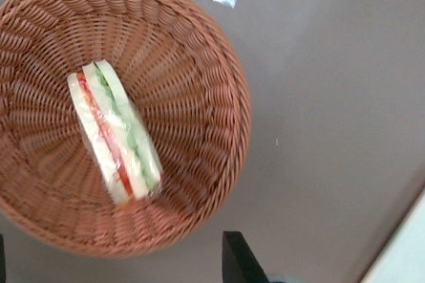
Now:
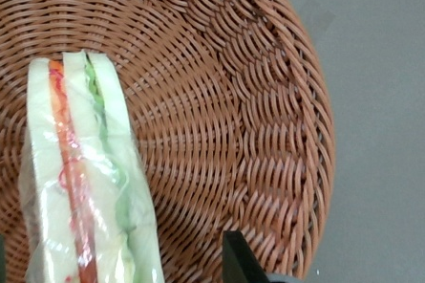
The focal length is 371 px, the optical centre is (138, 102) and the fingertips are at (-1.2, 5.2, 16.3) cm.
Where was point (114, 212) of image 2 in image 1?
[126, 142]
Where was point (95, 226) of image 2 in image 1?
[119, 150]
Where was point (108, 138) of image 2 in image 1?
[117, 107]
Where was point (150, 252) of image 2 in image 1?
[147, 154]
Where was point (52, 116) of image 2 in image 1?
[86, 105]
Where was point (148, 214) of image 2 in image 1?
[144, 138]
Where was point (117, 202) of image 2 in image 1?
[127, 137]
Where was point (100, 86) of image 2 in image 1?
[107, 80]
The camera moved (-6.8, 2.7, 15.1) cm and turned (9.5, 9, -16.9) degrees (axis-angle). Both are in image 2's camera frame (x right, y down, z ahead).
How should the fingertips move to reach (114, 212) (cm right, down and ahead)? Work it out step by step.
In image 1: (126, 142)
Lens distortion: small
With the camera's turn undone = (126, 142) rotated by (-9.5, -9, 16.9) degrees = (45, 192)
Disparity in x = 45 − 114 = -69 px
Pixels from centre = 45 − 138 = -93 px
Depth = (focal length × move right − pixels from centre × move ahead) ÷ disparity = (371 × (-6.8) − (-93) × 15.1) ÷ (-69) = (-2522.8 − (-1404.3)) ÷ (-69) = -1118.5 ÷ (-69) = 16.2 cm
Right of the camera = (x − centre x) × depth ÷ focal length = (114 − 138) × 16.2 ÷ 371 = -1.0 cm
Down from the camera = (y − centre y) × depth ÷ focal length = (212 − 102) × 16.2 ÷ 371 = 4.8 cm
Offset = (right, down, depth) − fingertips = (-1.0, 4.8, 16.2) − (-1.2, 5.2, 16.3) = (0.2, -0.4, -0.1) cm
Between the fingers? yes
